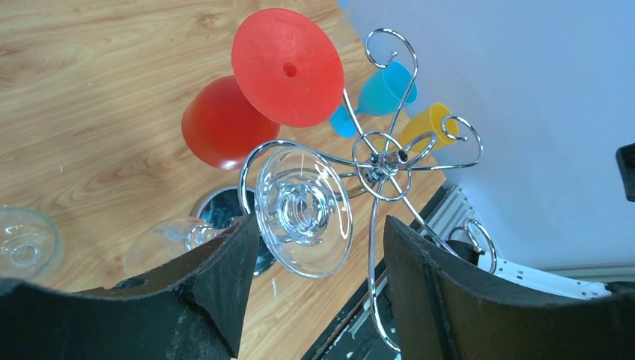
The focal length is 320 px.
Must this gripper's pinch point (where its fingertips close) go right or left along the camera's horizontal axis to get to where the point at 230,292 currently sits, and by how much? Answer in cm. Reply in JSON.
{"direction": "left", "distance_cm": 2.8}

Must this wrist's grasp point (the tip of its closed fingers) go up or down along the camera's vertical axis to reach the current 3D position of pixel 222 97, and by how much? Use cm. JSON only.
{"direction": "up", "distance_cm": 8.4}

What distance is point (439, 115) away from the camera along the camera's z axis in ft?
2.038

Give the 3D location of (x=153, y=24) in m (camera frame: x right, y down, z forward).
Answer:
(-0.271, -0.254, 0.513)

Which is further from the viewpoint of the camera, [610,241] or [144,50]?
[610,241]

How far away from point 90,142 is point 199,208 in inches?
6.35

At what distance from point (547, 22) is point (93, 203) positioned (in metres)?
0.799

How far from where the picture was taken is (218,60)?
562mm

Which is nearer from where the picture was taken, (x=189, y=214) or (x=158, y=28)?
(x=189, y=214)

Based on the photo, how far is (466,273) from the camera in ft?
0.276

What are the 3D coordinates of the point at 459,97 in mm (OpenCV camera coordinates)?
(322, -202, 762)

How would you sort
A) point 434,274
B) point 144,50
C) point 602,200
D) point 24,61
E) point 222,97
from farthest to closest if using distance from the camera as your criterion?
1. point 602,200
2. point 144,50
3. point 24,61
4. point 222,97
5. point 434,274

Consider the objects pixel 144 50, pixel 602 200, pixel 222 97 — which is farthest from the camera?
pixel 602 200

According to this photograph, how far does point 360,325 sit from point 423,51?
61.9 centimetres

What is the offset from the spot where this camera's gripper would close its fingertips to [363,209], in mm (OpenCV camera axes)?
(83, 36, 507)

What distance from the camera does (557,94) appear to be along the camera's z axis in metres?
0.638

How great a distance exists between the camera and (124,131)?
1.463 feet

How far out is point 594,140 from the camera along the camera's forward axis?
634mm

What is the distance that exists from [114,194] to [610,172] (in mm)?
879

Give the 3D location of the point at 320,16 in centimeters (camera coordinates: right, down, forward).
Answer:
(-0.8, -38.7, 74.8)

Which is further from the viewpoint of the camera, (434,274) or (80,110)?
(80,110)

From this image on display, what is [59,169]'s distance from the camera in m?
0.393

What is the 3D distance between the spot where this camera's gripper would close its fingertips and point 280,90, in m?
0.088

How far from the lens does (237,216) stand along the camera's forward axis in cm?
49.0

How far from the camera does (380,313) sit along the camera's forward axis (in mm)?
606

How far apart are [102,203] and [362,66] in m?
0.614

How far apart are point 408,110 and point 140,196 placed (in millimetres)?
653
